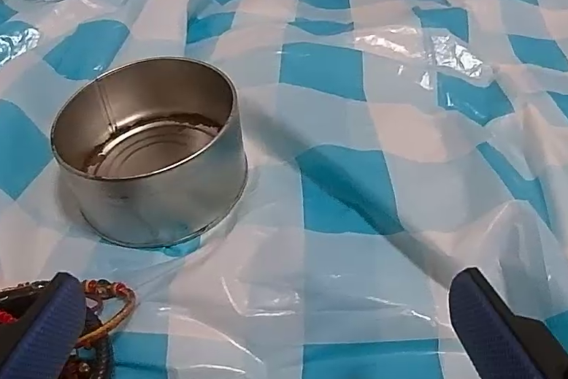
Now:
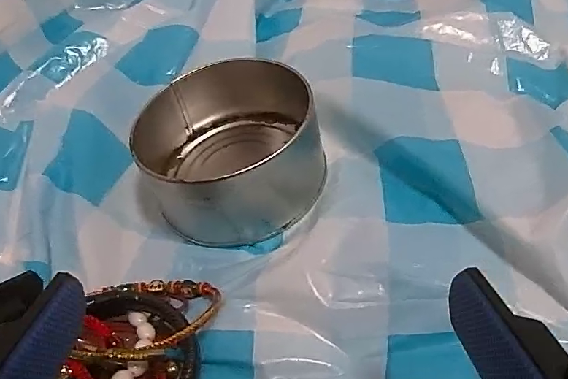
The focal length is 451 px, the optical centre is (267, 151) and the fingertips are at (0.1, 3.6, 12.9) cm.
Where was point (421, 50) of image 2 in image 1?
[351, 60]
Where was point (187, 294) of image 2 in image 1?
[102, 294]
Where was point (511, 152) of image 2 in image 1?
[436, 167]
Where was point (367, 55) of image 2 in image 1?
[296, 62]
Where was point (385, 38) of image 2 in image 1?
[316, 46]
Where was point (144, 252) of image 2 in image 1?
[59, 249]
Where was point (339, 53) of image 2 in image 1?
[268, 59]
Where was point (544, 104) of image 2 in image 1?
[472, 121]
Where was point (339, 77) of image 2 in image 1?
[266, 82]
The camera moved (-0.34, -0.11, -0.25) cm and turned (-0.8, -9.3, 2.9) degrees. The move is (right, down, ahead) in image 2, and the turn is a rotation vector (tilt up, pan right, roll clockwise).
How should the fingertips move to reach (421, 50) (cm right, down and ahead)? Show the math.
In image 1: (351, 60)
Lens distortion: small
Corrected for the turn = (351, 60) rotated by (0.8, 9.3, -2.9) degrees = (425, 43)
Parallax in y = 43 - 50 = -7 px, too small to triangulate
Estimated depth ≈ 29.0 cm
Right of the camera ≈ 10.5 cm
Down from the camera ≈ -7.0 cm
Offset = (right, down, depth) - fingertips = (10.5, -7.0, 29.0) - (0.1, 3.6, 12.9) = (10.4, -10.6, 16.1) cm
Between the fingers? no
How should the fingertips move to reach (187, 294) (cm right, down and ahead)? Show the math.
In image 1: (102, 294)
Lens distortion: too large to triangulate
Estimated depth ≈ 20.1 cm
Right of the camera ≈ -3.7 cm
Down from the camera ≈ 6.7 cm
Offset = (right, down, depth) - fingertips = (-3.7, 6.7, 20.1) - (0.1, 3.6, 12.9) = (-3.8, 3.1, 7.2) cm
Between the fingers? no
